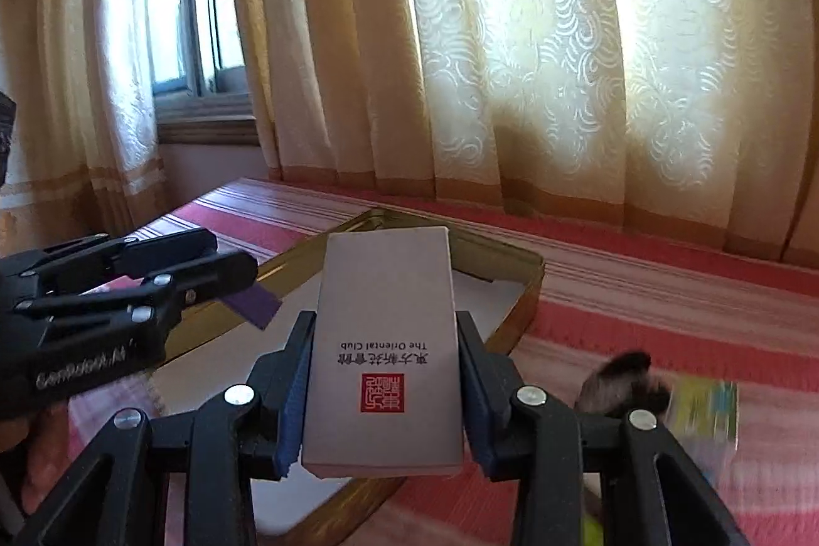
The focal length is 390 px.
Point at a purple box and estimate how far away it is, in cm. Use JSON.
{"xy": [258, 306], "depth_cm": 18.2}
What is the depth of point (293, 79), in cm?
54.5
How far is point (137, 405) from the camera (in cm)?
23.2
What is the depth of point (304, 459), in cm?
8.1
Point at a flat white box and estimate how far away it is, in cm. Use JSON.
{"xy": [387, 311], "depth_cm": 10.7}
